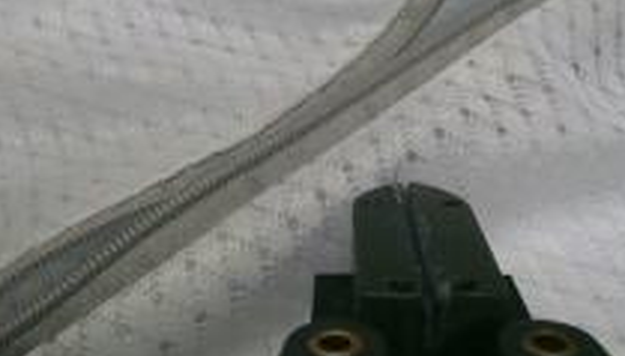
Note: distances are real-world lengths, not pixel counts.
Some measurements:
how far between pixel (183, 118) and pixel (136, 19) -> 3.7 centimeters
Which is the closer of the two, pixel (159, 16) or pixel (276, 201)? -> Pixel (276, 201)
Compute the depth of pixel (136, 19) in camera coordinates. -> 14.2 centimeters
Tell me the distance from the viewpoint to pixel (154, 73). -> 12.6 centimeters
How much distance lies between pixel (159, 16) and pixel (154, 73), point to point? -> 2.0 centimeters
Kindly provide the distance between pixel (530, 43) and pixel (593, 13). -> 2.4 centimeters
What depth would a depth sensor at the camera report for pixel (530, 43)? -> 11.7 centimeters
What depth does the camera see pixel (593, 13) at? -> 13.2 centimeters
